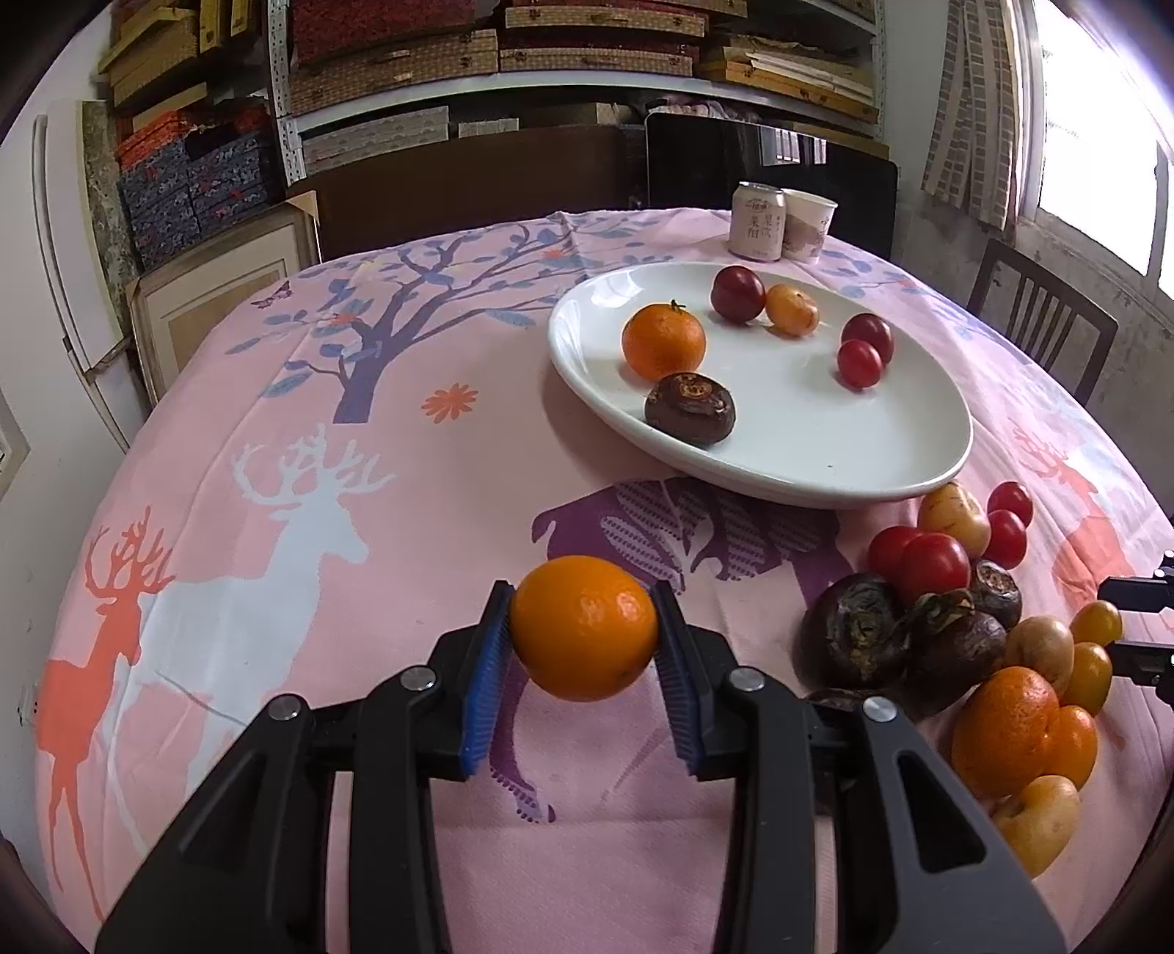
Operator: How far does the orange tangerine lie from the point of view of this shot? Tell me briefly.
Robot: Approximately 9.6 cm.
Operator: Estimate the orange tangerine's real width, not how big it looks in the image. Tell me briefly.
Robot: I'd say 3.5 cm.
